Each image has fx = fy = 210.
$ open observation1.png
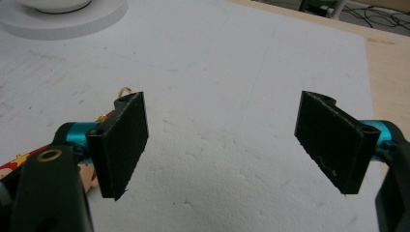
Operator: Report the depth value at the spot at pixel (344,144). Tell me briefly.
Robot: Maybe 78 mm.
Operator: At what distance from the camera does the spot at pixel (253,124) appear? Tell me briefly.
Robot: 192 mm from the camera.
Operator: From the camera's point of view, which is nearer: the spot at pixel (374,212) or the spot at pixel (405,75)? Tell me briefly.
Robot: The spot at pixel (374,212), I think.
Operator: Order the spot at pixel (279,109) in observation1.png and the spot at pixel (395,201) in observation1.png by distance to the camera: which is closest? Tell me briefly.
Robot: Closer: the spot at pixel (395,201) in observation1.png
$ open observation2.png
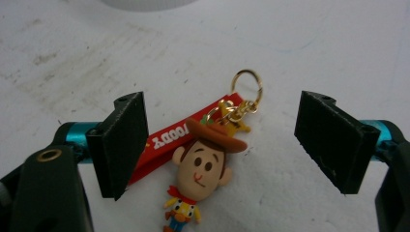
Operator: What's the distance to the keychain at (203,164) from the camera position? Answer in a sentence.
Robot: That's 119 mm.
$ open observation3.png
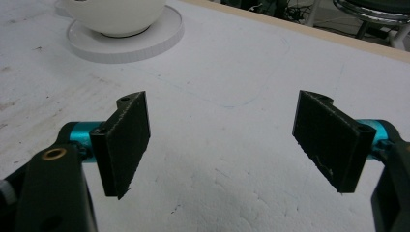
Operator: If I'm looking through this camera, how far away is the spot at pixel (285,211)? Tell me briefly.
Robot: Close to 147 mm.
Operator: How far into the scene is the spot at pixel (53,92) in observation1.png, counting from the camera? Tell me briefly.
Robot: Roughly 205 mm.
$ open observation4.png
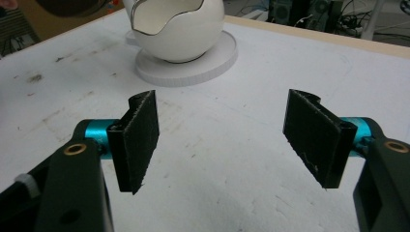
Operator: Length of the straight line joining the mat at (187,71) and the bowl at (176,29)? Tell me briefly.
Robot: About 61 mm.
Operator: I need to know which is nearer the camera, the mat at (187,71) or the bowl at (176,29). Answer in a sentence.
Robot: That would be the bowl.
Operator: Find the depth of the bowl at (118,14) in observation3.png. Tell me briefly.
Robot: About 240 mm from the camera.
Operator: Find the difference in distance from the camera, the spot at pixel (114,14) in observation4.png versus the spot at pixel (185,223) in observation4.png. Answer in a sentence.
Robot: The spot at pixel (114,14) in observation4.png is 423 mm farther back.
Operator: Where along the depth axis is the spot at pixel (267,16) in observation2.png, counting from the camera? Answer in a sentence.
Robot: I'd say 228 mm.
